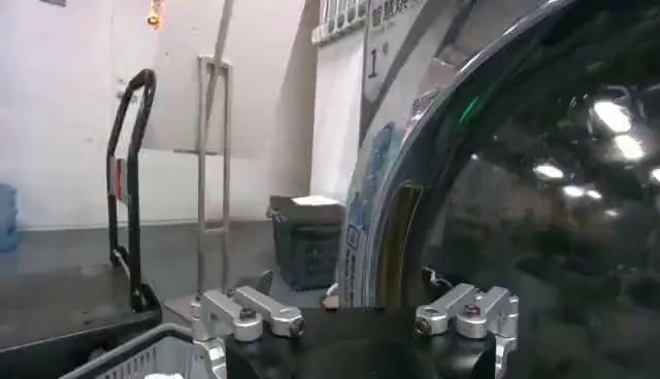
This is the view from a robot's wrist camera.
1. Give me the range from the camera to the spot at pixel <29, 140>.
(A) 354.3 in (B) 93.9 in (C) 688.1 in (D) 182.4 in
(B)
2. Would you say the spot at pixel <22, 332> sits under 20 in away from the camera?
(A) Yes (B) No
(B)
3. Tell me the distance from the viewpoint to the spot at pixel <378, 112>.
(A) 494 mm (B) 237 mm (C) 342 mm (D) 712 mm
(C)
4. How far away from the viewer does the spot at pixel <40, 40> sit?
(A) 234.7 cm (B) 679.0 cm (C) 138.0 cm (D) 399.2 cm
(A)
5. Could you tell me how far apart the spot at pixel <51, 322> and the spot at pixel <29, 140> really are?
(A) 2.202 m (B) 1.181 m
(A)
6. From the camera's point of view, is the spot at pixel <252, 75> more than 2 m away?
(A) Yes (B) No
(B)
